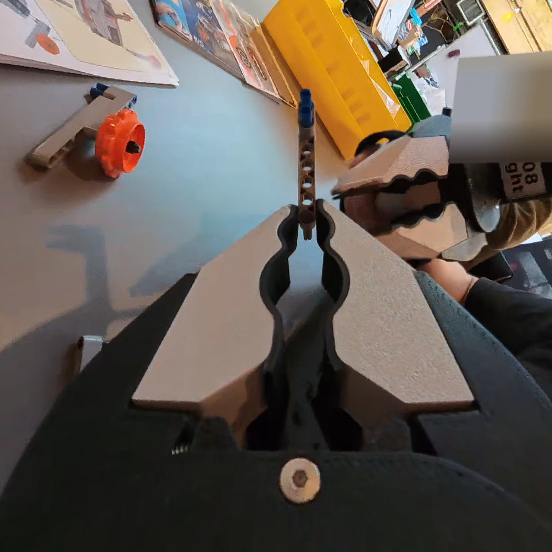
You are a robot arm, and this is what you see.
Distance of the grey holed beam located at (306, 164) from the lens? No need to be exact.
0.15 metres
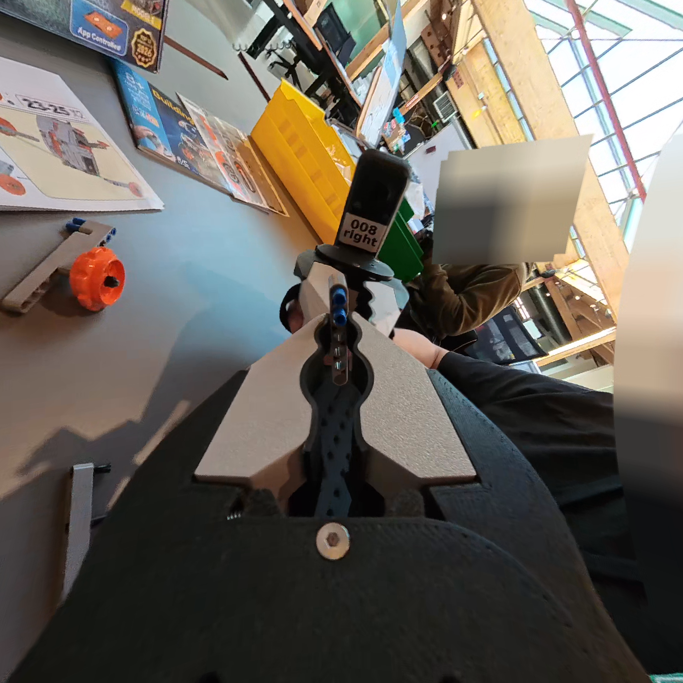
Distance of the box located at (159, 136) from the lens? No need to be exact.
0.31 metres
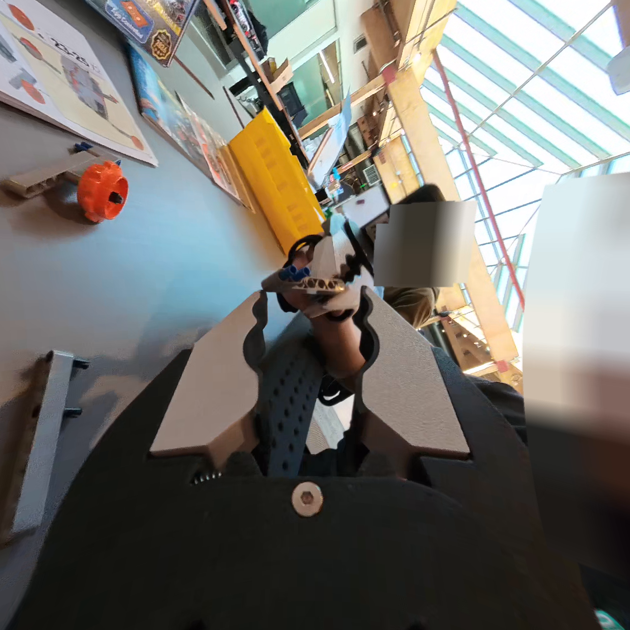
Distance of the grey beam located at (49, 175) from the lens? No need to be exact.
0.15 metres
